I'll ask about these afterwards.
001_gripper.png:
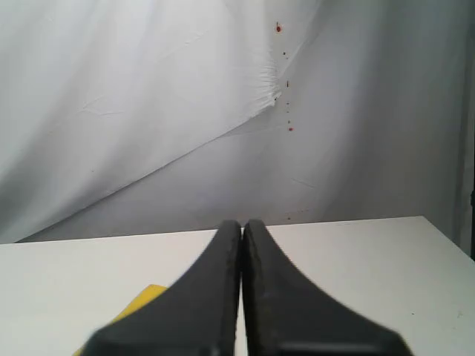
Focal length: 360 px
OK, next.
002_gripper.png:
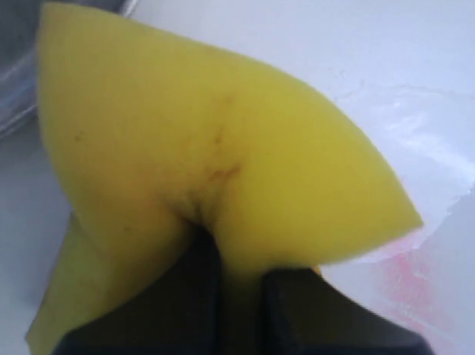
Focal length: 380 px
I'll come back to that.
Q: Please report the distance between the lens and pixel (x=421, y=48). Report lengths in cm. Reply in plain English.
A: Close to 14.3 cm.
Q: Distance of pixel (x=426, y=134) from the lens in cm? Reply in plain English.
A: Somewhere near 15.0 cm.
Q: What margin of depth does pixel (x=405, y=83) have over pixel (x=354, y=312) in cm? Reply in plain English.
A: Pixel (x=405, y=83) is farther by 7.8 cm.
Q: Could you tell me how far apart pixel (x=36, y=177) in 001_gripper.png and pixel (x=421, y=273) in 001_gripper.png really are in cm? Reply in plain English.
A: Estimated: 78.5 cm.
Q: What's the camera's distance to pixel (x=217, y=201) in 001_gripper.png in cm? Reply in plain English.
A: Estimated at 86.9 cm.
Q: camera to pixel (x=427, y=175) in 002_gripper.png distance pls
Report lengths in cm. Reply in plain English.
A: I'd estimate 15.4 cm.
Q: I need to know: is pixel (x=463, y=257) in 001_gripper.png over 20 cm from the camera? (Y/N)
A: Y
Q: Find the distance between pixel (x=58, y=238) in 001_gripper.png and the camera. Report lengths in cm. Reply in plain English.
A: I'd say 91.9 cm.
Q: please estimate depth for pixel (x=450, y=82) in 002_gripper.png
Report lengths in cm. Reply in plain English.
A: It's about 14.6 cm away.
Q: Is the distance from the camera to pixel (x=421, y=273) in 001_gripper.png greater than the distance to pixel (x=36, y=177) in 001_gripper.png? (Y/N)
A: N
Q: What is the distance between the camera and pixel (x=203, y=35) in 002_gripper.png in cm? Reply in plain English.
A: 13.7 cm.
